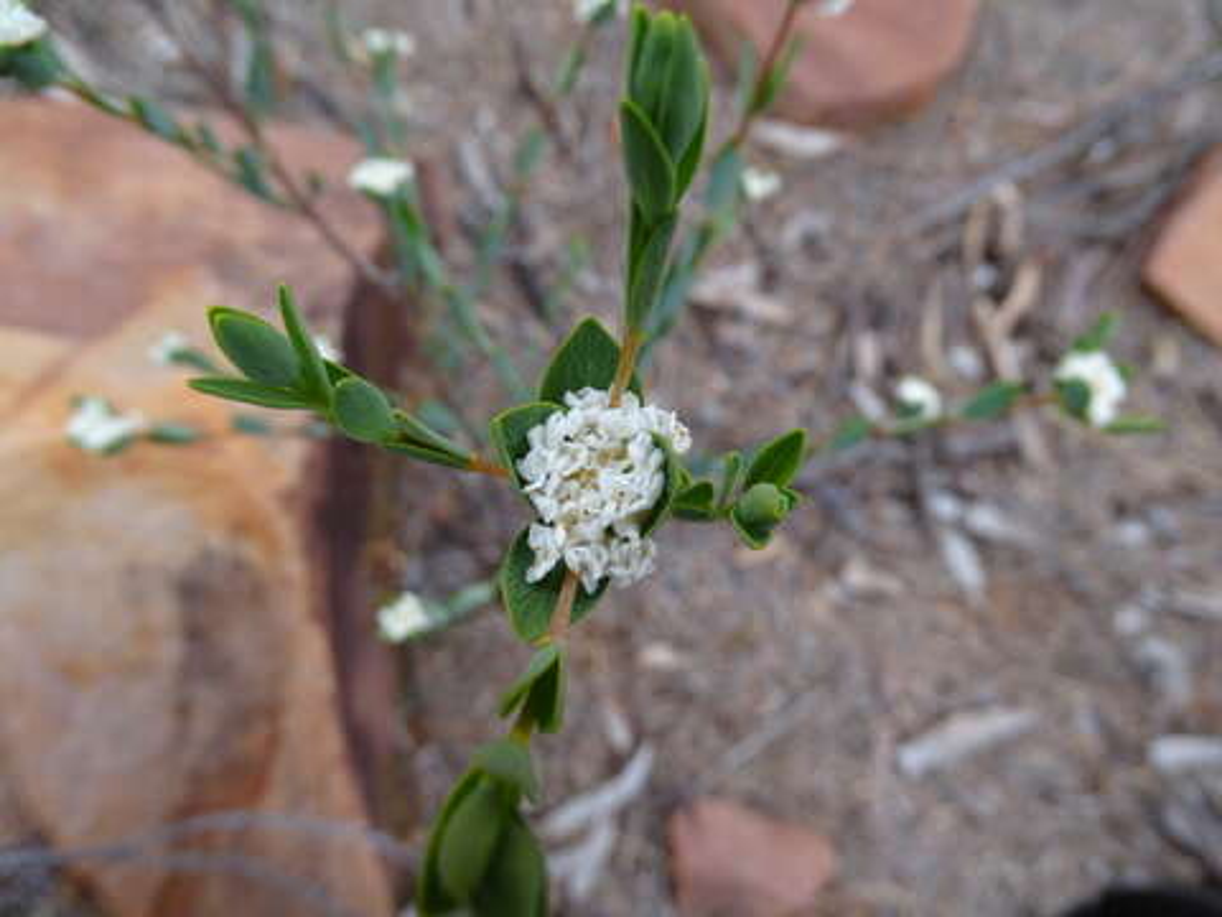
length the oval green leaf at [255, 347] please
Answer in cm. 1.0cm
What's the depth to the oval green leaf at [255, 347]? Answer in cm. 11.5cm
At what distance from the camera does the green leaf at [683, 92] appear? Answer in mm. 106mm
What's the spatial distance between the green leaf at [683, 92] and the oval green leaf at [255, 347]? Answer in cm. 4.5cm
